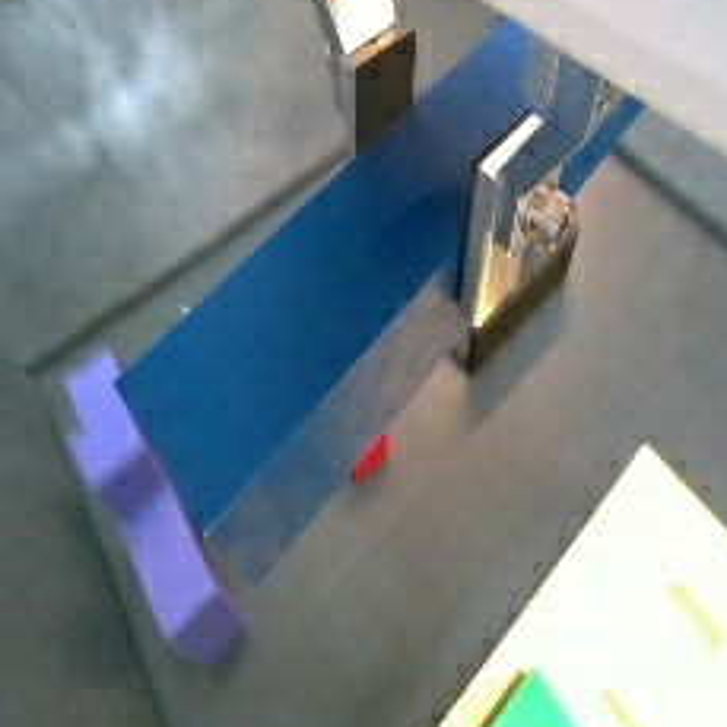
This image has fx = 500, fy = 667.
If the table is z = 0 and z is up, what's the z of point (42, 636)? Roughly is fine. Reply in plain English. Its height is 0.04 m.
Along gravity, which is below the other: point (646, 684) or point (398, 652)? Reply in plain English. It's point (398, 652).
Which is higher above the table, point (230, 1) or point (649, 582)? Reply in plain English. Point (230, 1) is higher.
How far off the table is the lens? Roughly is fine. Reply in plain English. It's 0.34 m up.
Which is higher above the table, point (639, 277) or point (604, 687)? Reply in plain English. Point (604, 687) is higher.
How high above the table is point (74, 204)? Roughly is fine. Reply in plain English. Its height is 0.06 m.
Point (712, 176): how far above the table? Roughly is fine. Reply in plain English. Its height is 0.02 m.
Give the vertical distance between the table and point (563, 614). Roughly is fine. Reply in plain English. Its height is 0.05 m.
